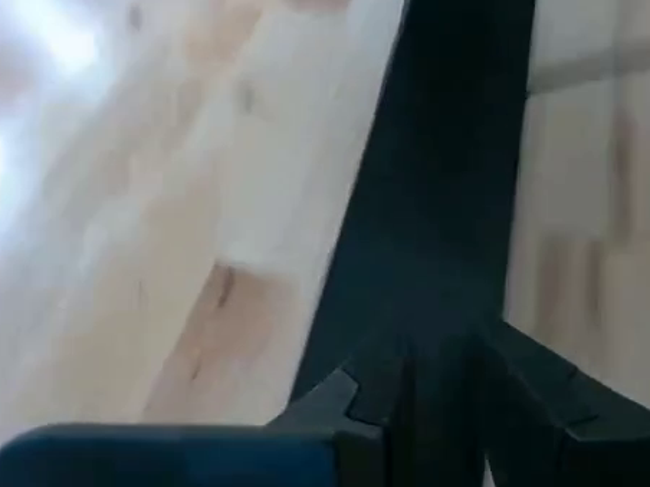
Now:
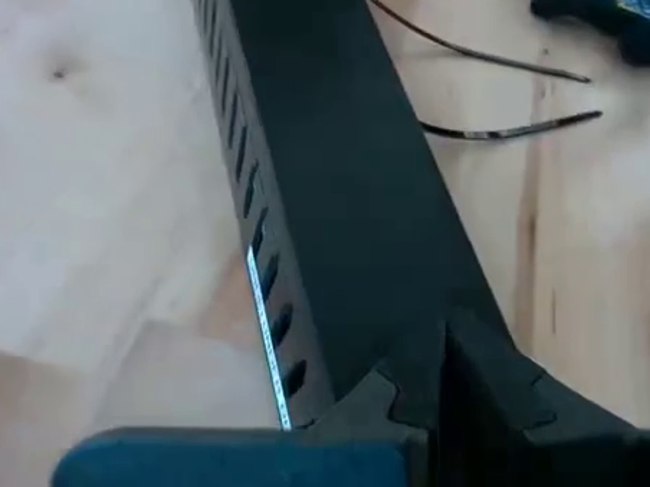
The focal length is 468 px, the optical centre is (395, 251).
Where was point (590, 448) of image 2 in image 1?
on the gripper
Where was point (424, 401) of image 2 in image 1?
on the gripper
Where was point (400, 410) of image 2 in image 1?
on the gripper
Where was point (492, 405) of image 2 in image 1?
on the gripper
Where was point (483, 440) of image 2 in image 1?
on the gripper
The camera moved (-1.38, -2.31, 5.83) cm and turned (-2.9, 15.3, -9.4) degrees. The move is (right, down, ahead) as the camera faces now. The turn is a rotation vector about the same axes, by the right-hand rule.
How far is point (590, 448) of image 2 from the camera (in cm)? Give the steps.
Same point in image 1: it moves with the camera, so can't triangulate
Estimated depth: about 4.1 cm
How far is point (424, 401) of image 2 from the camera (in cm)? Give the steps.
Same point in image 1: it moves with the camera, so can't triangulate
Estimated depth: about 6.4 cm
